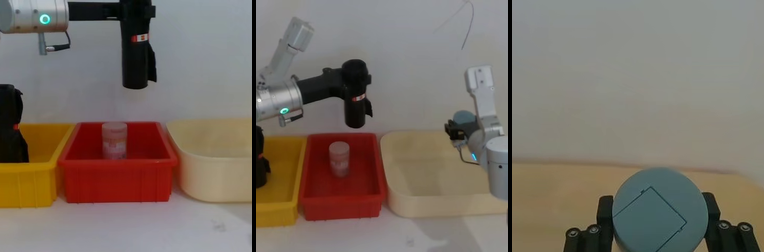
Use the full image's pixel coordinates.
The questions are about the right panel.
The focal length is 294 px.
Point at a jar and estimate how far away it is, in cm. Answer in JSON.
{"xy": [659, 212], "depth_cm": 14.9}
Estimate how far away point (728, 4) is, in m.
0.214
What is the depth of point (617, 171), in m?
0.320
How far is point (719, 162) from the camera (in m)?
0.334
